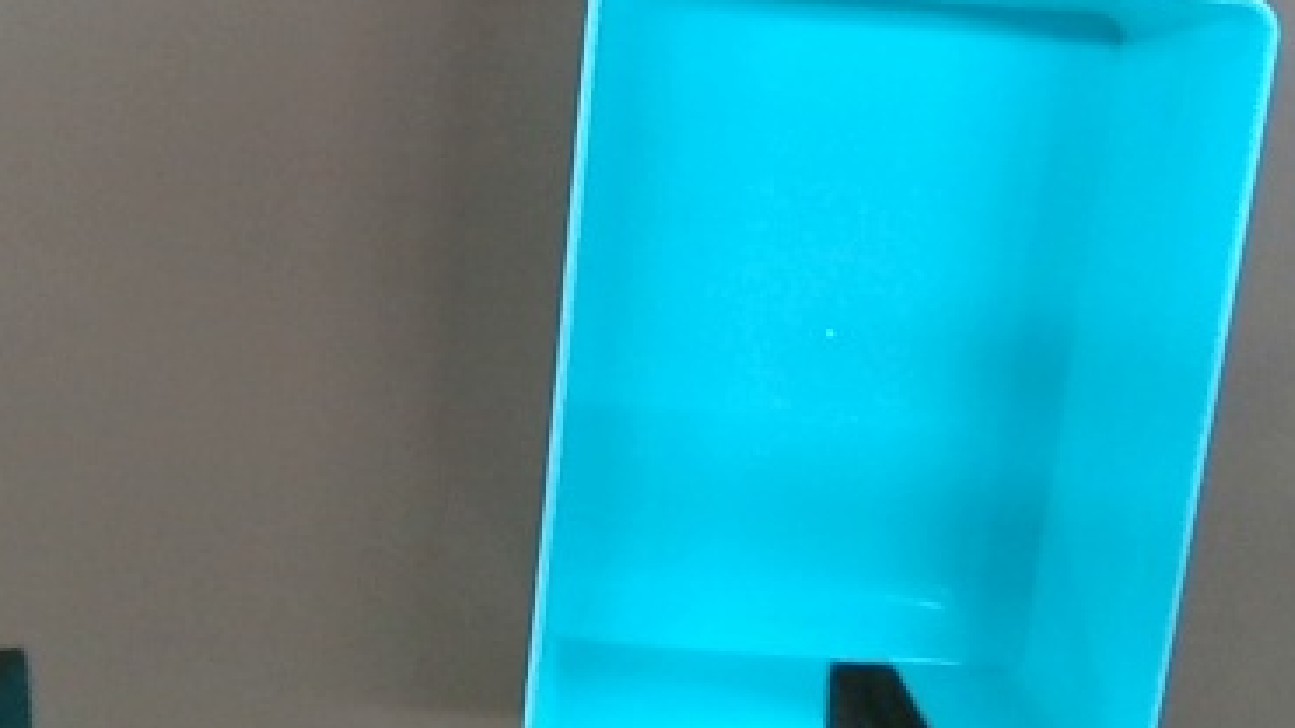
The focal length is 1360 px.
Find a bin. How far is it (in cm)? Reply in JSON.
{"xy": [908, 397], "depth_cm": 59.4}
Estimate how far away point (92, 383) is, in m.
0.589
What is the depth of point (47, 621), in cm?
60.7
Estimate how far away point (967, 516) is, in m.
0.604
